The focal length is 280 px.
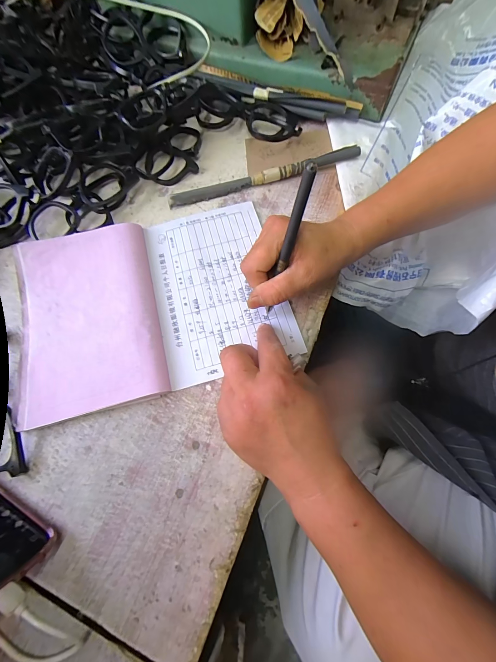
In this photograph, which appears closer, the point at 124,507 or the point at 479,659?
the point at 479,659

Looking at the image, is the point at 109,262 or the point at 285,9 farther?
the point at 285,9

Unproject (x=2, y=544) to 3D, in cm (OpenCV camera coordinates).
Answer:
(-17.3, 15.1, 19.6)

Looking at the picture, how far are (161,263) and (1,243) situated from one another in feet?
0.622

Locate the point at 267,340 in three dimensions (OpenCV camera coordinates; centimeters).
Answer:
(1.6, 0.8, 22.4)

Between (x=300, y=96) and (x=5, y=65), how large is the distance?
34.8 cm

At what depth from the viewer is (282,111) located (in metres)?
0.362

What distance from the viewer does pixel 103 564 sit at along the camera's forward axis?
0.694ft

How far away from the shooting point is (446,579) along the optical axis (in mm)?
179

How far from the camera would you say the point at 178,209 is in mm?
327

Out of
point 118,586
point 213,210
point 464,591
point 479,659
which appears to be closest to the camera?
point 479,659

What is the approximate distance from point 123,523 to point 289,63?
0.522 m

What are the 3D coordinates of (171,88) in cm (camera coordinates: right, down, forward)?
(-9.0, -28.7, 33.1)

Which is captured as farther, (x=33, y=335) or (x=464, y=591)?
(x=33, y=335)

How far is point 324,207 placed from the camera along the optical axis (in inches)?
12.51

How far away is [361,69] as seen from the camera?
326 millimetres

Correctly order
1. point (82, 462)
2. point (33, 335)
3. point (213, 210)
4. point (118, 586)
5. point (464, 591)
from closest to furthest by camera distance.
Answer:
point (464, 591) → point (118, 586) → point (82, 462) → point (33, 335) → point (213, 210)

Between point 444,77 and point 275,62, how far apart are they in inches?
9.65

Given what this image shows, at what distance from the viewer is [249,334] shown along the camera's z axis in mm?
267

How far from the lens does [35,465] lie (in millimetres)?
239

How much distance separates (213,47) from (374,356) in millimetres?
542

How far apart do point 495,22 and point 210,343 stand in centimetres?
56.8

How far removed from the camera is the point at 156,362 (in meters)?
0.250
